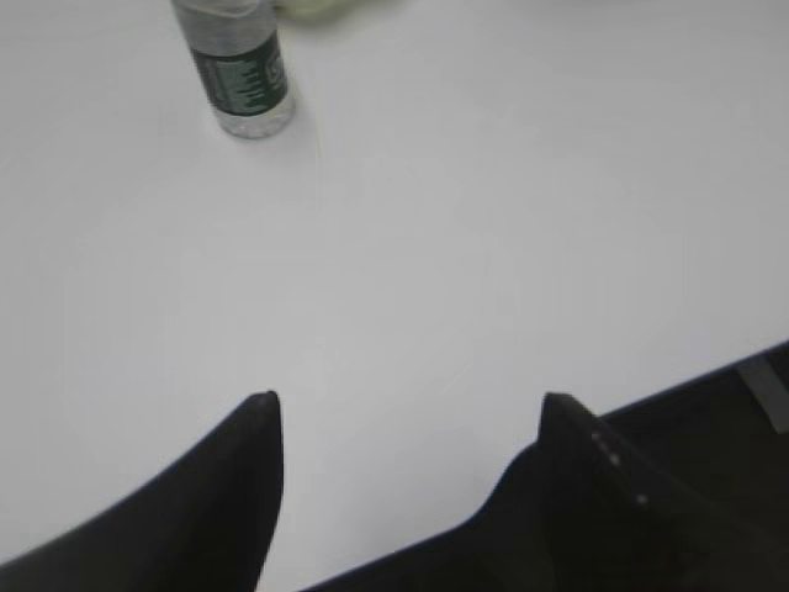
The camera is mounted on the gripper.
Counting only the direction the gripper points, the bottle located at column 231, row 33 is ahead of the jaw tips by 11.5 in.
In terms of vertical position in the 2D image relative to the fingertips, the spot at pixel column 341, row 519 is further down.
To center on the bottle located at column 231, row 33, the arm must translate left.
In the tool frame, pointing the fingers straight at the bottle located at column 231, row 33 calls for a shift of 4.0 in left and 3.0 in up.
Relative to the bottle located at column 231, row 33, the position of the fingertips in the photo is lower.
